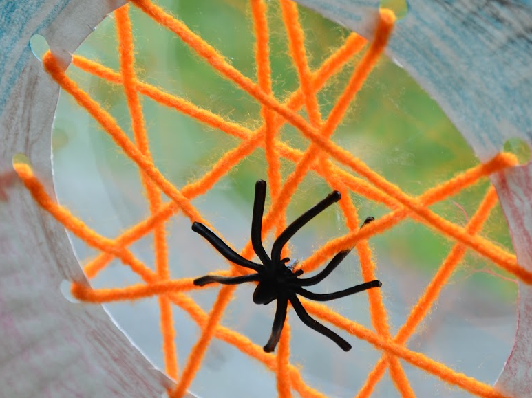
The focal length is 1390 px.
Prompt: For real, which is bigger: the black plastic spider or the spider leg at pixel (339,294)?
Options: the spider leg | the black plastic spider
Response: the black plastic spider

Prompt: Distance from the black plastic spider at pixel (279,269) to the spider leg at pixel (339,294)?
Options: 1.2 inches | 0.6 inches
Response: 0.6 inches

